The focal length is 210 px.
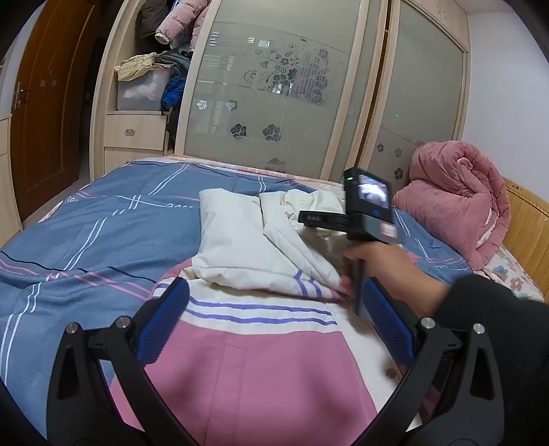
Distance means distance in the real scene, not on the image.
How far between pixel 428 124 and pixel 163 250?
1.550 m

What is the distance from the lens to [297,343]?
0.701 feet

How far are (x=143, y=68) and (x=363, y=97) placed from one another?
121.6 centimetres

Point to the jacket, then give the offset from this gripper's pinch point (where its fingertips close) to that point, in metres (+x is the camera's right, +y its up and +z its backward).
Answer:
[247,371], offset (-0.027, -0.114, -0.035)

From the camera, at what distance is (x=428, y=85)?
896 mm

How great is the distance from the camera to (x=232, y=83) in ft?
2.790

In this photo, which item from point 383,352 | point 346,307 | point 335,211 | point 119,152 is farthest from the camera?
point 119,152

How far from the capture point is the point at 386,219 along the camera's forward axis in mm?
267

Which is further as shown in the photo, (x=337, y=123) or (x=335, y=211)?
(x=337, y=123)

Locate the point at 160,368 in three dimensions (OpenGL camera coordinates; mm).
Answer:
(-104, -136, -134)

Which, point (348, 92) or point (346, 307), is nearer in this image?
point (346, 307)

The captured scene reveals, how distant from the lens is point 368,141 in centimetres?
106.2

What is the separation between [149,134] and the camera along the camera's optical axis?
94.0cm

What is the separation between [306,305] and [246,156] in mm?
894

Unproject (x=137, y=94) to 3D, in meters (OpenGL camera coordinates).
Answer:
(-0.768, 0.693, -0.837)

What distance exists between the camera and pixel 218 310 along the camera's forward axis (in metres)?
0.232

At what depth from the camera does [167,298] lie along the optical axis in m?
0.088

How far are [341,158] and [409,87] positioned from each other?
0.674m
